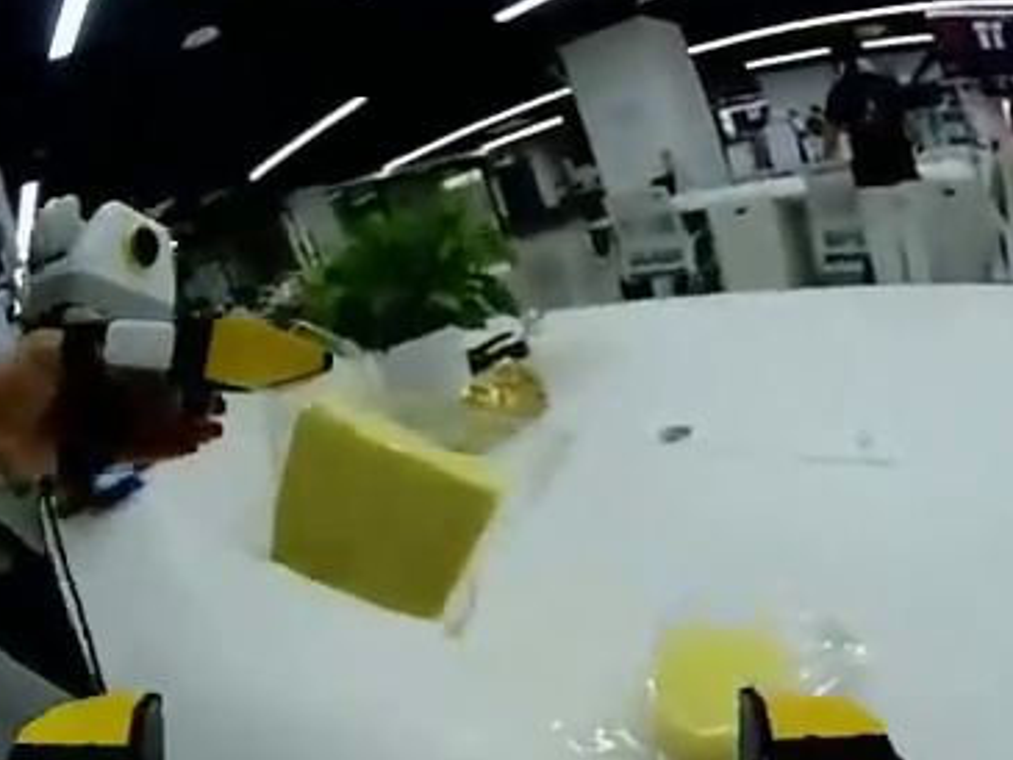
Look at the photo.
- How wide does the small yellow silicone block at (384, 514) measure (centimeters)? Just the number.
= 7.4
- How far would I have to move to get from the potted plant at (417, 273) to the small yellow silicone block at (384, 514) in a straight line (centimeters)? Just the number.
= 69.7
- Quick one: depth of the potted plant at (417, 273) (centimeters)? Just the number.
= 84.6
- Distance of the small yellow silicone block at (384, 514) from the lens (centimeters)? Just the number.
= 20.6
